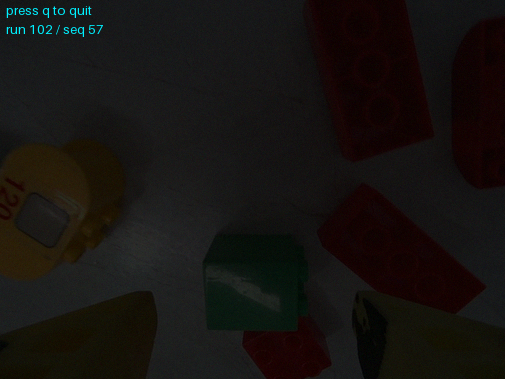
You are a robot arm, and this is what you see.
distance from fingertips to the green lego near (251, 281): 3.2 centimetres.
